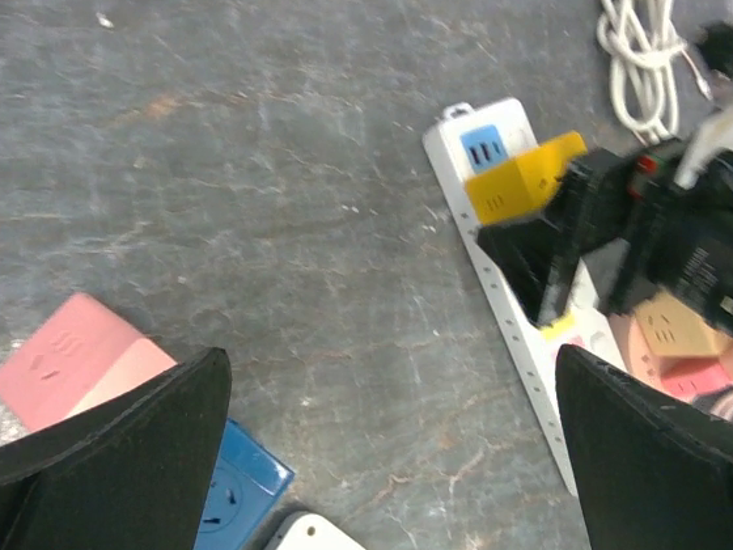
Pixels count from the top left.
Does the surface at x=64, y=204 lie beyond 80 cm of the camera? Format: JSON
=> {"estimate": false}
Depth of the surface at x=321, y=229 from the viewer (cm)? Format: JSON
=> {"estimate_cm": 37.6}
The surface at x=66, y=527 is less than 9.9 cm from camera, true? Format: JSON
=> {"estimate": true}
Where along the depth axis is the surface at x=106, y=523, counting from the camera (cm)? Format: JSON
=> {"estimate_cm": 8.7}
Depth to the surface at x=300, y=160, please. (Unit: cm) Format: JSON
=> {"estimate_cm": 37.7}
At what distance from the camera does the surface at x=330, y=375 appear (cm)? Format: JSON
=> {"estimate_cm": 36.6}
